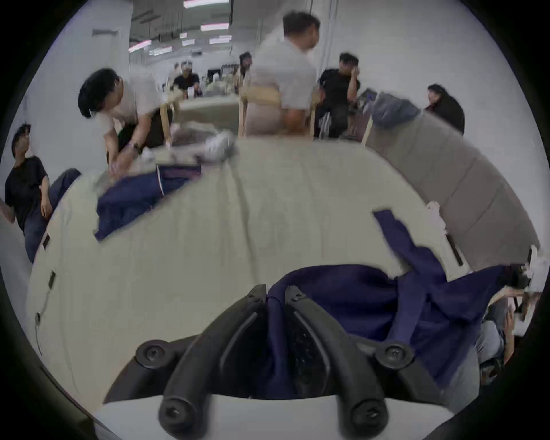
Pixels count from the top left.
Along the viewing direction, how far away is the surface at (354, 162)?
A: 31.0 cm B: 71.3 cm C: 47.0 cm
B: 71.3 cm
From where this photo was taken, how far away is the surface at (316, 151)?
A: 272.9 cm B: 73.4 cm C: 176.1 cm D: 113.7 cm
B: 73.4 cm
Check if the surface at (233, 255) is closer to camera than the surface at (412, 197).
A: Yes B: No
A: Yes
The surface at (253, 313) or the surface at (180, 274), which one's closer?
A: the surface at (180, 274) B: the surface at (253, 313)
B: the surface at (253, 313)
So how far away from us is the surface at (286, 216) in this picture?
A: 41.9 cm B: 21.3 cm
A: 41.9 cm
What's the as-the-crow-flies distance from the surface at (316, 151) to the surface at (412, 197)?
A: 52.9 cm B: 24.4 cm
A: 52.9 cm
